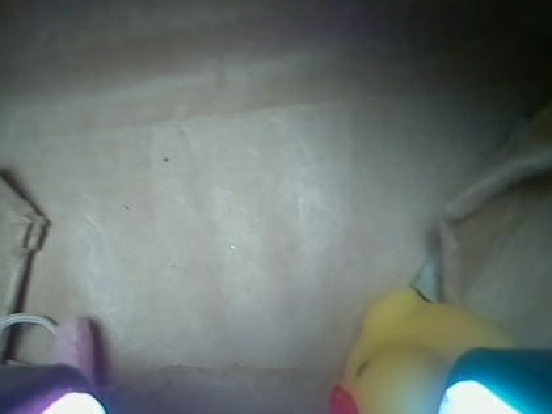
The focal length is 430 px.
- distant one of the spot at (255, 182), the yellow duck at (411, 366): spot at (255, 182)
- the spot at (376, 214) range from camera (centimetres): 10.2
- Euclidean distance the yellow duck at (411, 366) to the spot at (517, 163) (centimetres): 4.5
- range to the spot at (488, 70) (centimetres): 10.6
